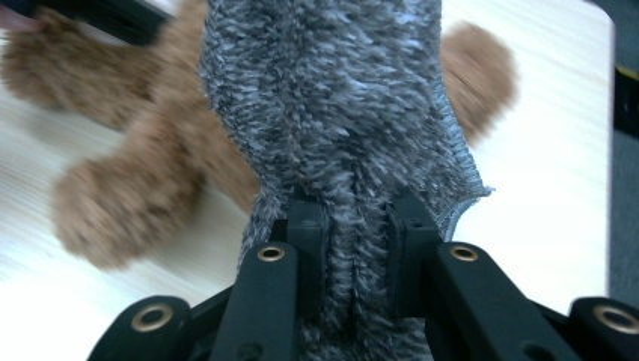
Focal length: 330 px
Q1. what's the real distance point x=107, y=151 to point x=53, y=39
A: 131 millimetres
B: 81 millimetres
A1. B

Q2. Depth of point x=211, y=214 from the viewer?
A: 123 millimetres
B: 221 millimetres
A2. B

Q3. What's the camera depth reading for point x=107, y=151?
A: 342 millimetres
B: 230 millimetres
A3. B

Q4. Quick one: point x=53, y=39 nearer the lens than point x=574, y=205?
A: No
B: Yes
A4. B

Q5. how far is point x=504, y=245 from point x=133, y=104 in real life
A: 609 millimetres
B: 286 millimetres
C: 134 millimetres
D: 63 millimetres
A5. B

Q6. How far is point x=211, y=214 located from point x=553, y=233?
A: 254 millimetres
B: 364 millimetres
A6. A

